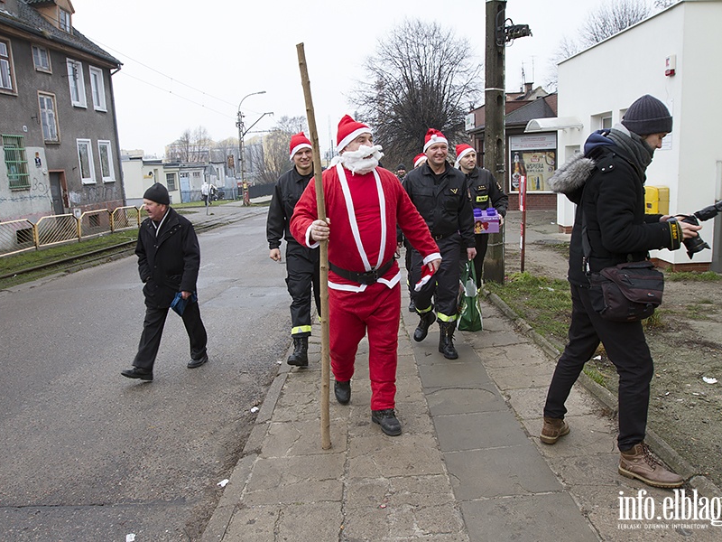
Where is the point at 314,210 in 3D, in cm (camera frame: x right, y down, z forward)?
(-30, -40, 400)

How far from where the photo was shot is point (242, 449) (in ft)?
14.2

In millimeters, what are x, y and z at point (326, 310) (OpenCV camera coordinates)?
(-214, 241, 3777)

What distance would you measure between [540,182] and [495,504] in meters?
22.2

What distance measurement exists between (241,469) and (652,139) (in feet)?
10.1

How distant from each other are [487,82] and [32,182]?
1827 centimetres

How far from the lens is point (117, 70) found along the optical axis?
28.2 m

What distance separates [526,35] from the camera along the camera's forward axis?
28.2 ft

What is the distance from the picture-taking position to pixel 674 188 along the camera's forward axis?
407 inches

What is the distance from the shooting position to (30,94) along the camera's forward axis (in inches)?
853

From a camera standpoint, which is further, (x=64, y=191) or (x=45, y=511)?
(x=64, y=191)

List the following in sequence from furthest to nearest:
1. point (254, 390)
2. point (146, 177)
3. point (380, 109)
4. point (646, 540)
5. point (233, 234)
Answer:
point (146, 177) → point (380, 109) → point (233, 234) → point (254, 390) → point (646, 540)

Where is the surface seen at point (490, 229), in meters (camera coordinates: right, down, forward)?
(1.57, -0.50, 7.47)

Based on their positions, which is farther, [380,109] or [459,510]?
[380,109]

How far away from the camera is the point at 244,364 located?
6.30 m

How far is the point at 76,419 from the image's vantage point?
499cm

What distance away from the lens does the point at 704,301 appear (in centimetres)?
804

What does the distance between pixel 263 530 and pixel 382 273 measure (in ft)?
5.89

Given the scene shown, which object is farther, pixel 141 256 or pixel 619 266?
pixel 141 256

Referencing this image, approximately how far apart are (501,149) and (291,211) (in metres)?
4.19

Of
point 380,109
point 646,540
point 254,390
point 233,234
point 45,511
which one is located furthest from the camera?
point 380,109

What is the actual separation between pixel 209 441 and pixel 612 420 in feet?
9.25

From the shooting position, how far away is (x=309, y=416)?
4609 mm
